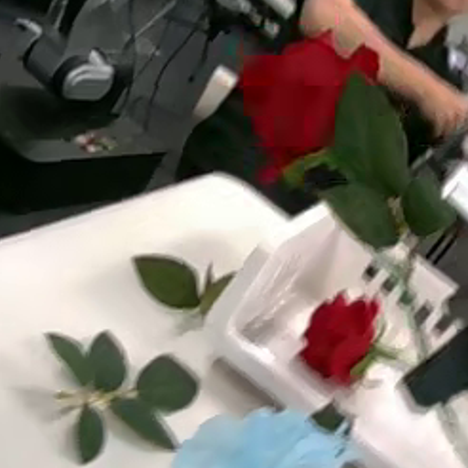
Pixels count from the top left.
The width of the red rose @ (335,337) is 6.6 cm.
Relative to the camera, the red rose @ (335,337) sits at a depth of 70.8 cm.
